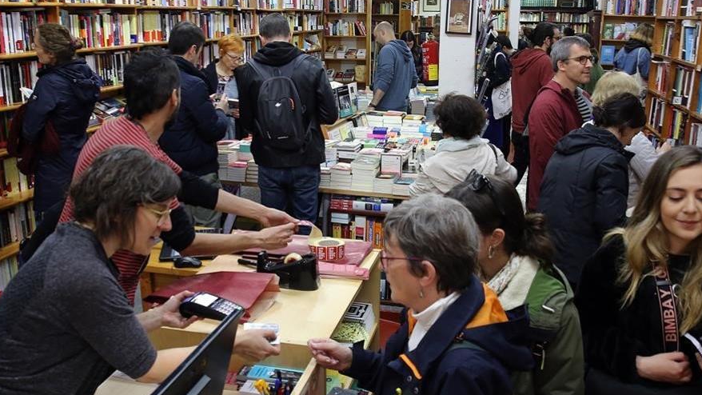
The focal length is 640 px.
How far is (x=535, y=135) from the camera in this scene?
391cm

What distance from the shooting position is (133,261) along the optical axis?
2118mm

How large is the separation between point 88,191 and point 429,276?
82 centimetres

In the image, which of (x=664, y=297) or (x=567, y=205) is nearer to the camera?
(x=664, y=297)

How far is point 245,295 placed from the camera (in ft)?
7.52

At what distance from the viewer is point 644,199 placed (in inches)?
72.8

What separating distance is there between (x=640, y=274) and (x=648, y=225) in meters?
0.14

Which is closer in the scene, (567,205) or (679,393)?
(679,393)

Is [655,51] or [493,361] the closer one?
[493,361]

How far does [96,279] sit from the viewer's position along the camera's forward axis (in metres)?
1.43

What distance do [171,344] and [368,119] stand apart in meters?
4.04

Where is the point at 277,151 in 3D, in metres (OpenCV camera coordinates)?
(-0.47, -0.29, 4.11)

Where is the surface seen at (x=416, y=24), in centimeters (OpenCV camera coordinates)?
(144, -381, 1421)

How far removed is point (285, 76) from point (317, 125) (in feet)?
1.22

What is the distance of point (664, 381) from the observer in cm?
173

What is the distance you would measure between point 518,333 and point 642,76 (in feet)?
21.2

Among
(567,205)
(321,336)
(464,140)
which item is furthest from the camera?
(464,140)

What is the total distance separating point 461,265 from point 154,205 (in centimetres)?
75

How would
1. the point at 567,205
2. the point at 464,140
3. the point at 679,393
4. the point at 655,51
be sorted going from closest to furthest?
the point at 679,393 < the point at 567,205 < the point at 464,140 < the point at 655,51

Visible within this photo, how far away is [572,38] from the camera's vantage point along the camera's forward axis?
392 cm

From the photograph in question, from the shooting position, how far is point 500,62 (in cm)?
677

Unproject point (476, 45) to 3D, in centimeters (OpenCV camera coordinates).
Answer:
(146, -178, 753)

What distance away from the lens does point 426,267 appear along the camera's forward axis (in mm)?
1412
